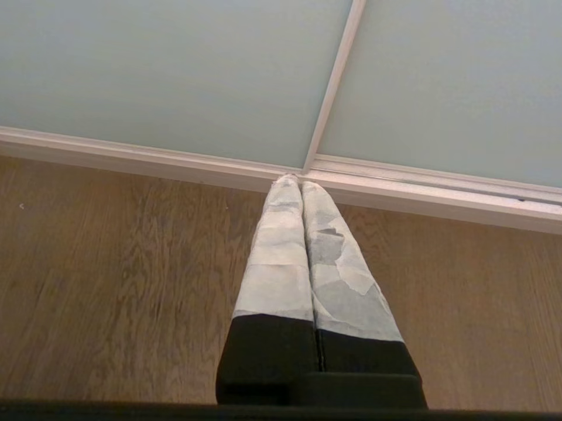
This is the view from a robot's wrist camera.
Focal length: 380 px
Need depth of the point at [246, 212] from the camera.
75.7 centimetres
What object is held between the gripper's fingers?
Nothing; the fingers are closed together.
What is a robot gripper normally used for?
It is used to grasp, hold and move objects.
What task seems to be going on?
Possibly opening or closing a sliding panel, though it isn't certain.
